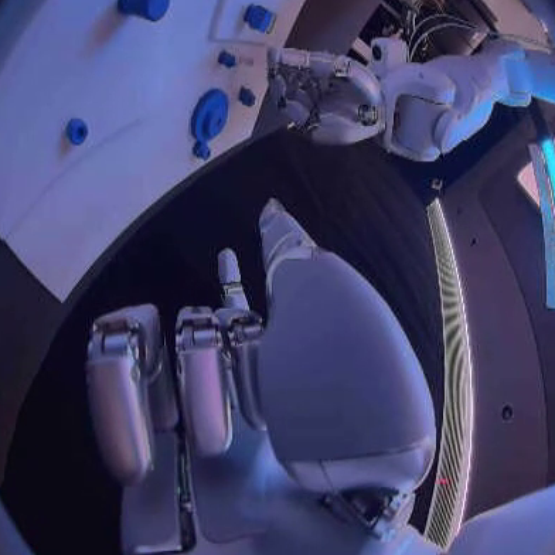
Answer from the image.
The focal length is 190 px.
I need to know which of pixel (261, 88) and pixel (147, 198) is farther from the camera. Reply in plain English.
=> Pixel (261, 88) lies farther out.
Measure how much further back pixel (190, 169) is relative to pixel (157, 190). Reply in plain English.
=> by 3.9 centimeters
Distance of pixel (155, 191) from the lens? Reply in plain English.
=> That's 21.3 centimeters.
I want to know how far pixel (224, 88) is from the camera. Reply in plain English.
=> 20.1 centimeters or so.
